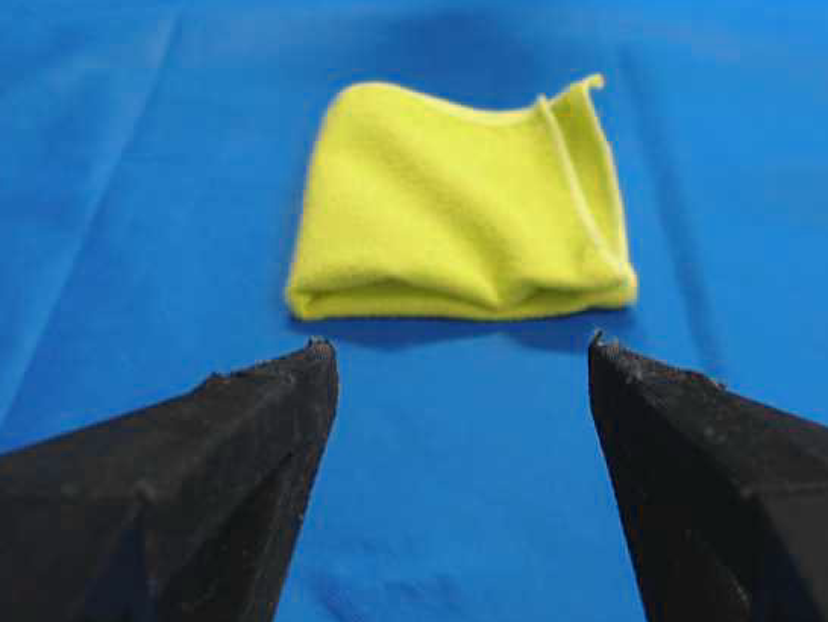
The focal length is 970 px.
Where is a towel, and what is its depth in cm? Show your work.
Location: (448, 210)
Endpoints: (303, 205), (619, 194)
Span in the image = √((619 - 303)² + (205 - 194)²) = 316 px
Actual span ≈ 14.4 cm
Depth = focal length × actual span / span in the image = 970 × 14.4 / 316 = 44.2 cm
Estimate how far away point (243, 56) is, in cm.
57.7
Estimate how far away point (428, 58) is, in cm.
57.5
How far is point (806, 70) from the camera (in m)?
0.566
